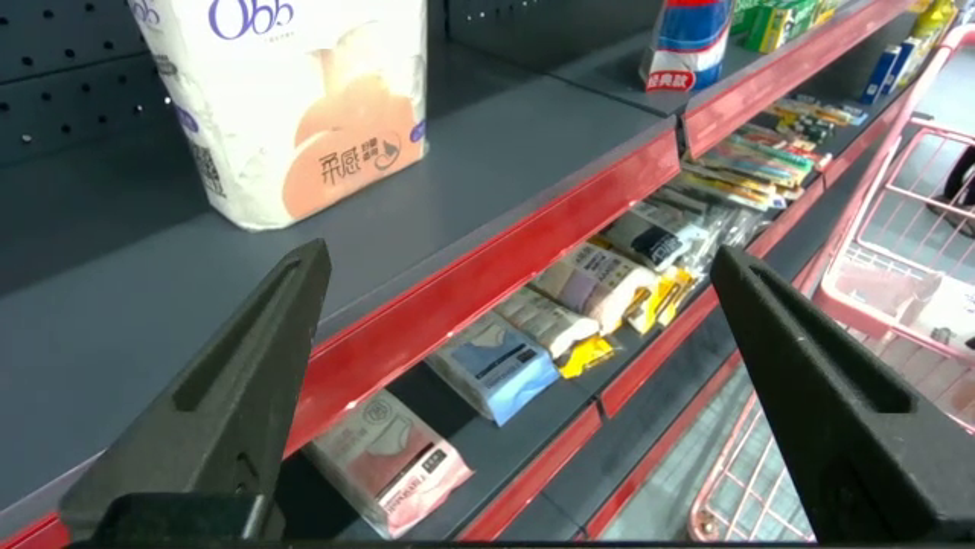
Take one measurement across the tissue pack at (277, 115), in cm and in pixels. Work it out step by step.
Physical size ≈ 15.2 cm
Endpoints: (177, 115), (424, 115)
Size in pixels = 424 - 177 = 247 px
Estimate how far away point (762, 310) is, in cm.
10.8
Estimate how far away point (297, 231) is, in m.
0.324
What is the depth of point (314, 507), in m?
0.618
